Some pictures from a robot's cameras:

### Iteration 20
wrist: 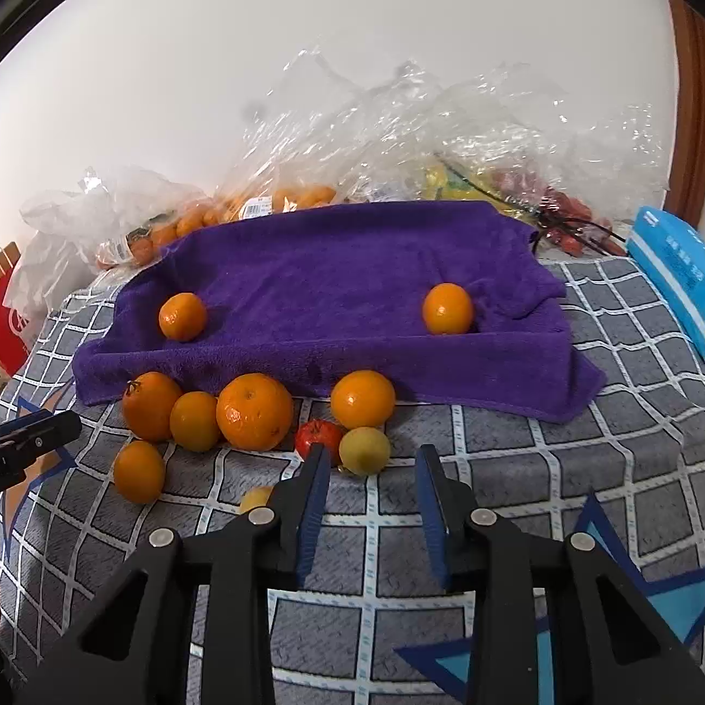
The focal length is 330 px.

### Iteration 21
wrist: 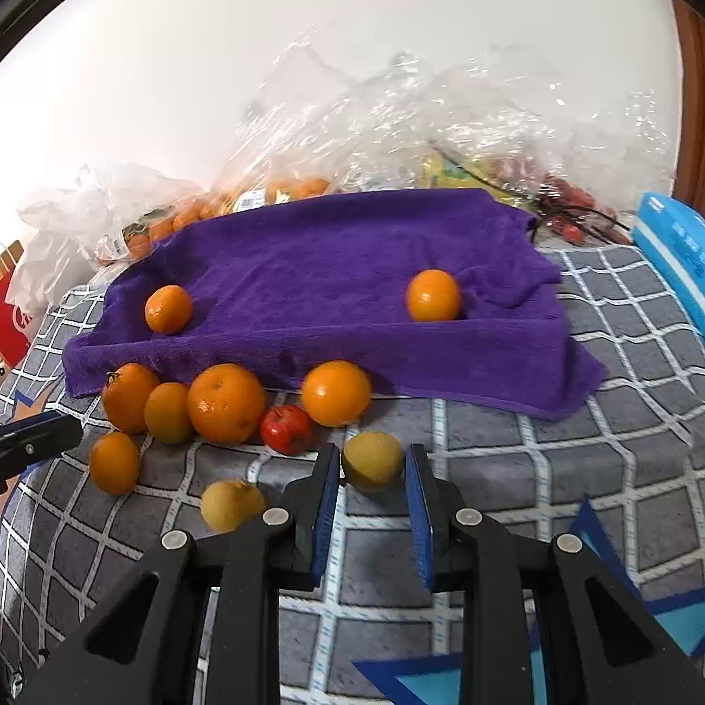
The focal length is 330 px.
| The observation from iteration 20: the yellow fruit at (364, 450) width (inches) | 0.9 |
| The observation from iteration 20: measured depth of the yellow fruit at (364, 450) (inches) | 5.9 |
